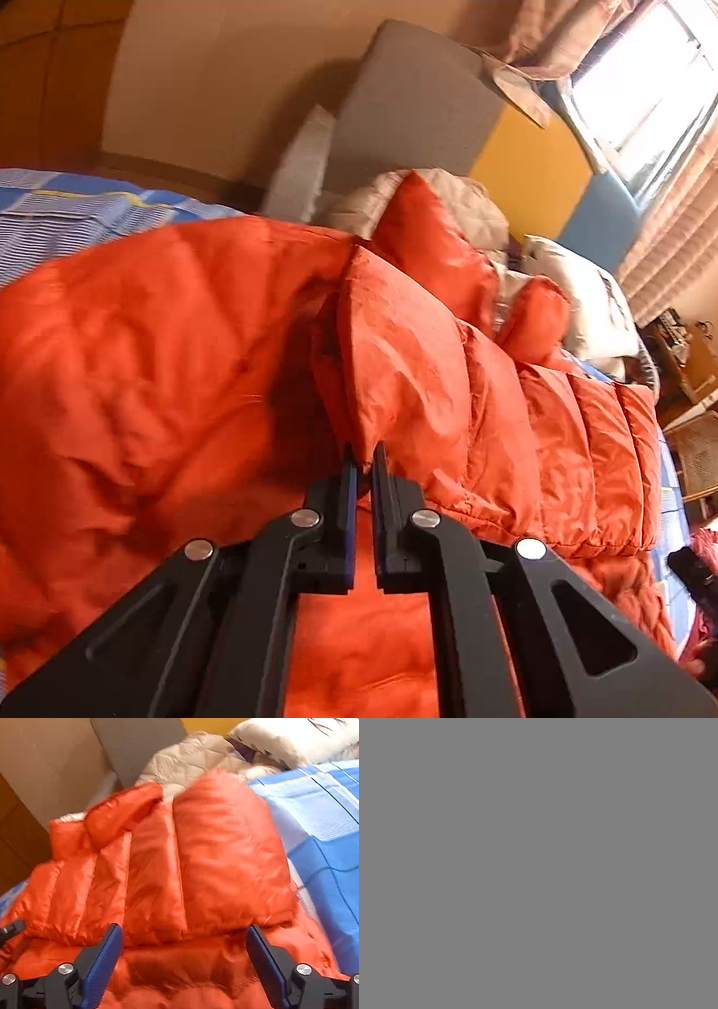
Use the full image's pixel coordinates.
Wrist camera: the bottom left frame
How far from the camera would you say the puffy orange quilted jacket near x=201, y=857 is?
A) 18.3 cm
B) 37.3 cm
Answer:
A) 18.3 cm
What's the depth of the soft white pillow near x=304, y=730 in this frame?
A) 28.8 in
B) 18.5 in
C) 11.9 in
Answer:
B) 18.5 in
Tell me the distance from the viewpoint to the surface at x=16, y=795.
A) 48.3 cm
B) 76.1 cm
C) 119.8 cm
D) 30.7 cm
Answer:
C) 119.8 cm
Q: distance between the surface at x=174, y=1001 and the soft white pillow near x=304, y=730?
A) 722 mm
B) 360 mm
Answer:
A) 722 mm
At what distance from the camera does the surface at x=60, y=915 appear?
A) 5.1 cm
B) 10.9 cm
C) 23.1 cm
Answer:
C) 23.1 cm
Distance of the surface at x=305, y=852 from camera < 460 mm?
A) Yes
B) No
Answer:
A) Yes
